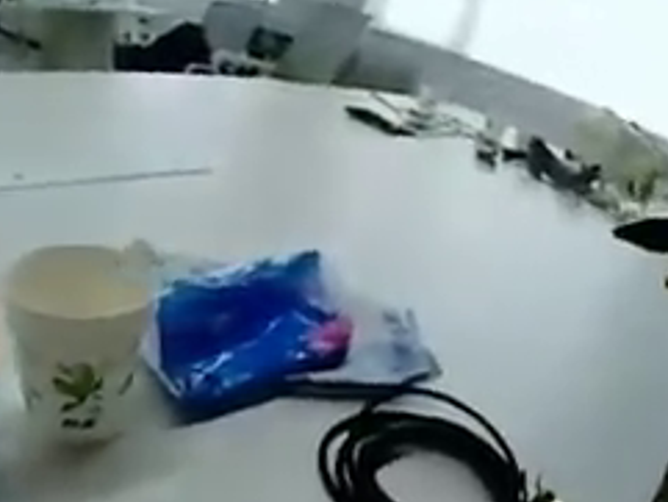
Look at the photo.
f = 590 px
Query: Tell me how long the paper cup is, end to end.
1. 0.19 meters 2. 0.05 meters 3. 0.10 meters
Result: 3
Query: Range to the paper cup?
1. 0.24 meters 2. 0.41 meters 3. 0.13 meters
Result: 1
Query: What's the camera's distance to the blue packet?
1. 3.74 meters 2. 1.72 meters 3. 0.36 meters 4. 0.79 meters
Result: 3
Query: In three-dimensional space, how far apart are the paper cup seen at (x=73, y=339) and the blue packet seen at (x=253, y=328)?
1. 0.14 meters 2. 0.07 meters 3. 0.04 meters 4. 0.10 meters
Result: 1
